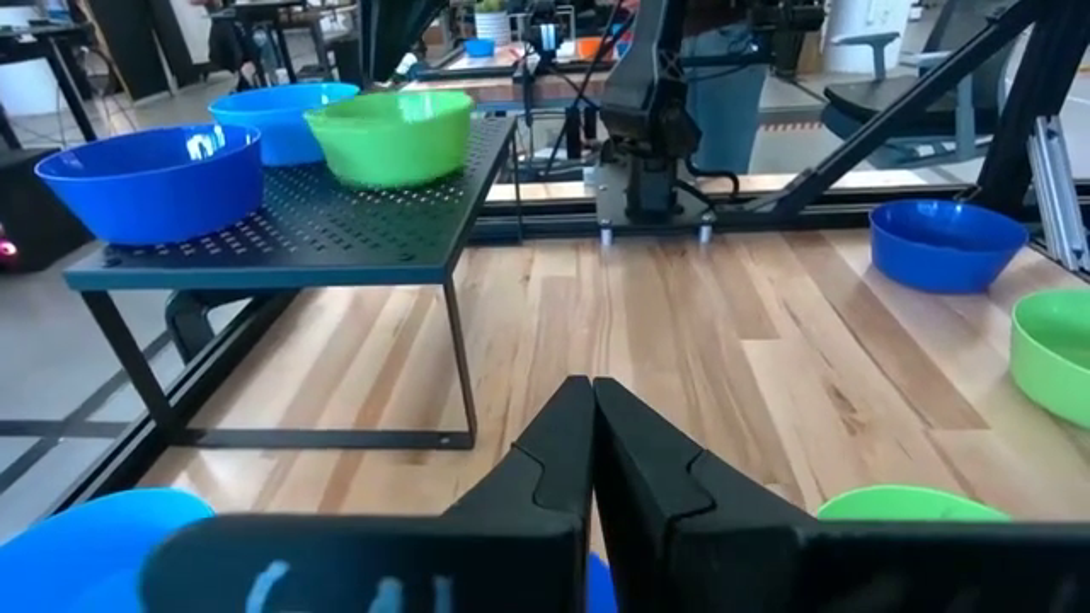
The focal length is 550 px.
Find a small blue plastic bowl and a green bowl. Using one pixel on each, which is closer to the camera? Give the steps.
Small blue plastic bowl: at (74, 561), depth ~ 26.7 cm
Green bowl: at (392, 137), depth ~ 34.1 cm
Depths: 26.7 < 34.1
Closer: small blue plastic bowl
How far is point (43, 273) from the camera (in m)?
2.305
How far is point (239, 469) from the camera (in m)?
0.342
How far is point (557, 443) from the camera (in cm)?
7.5
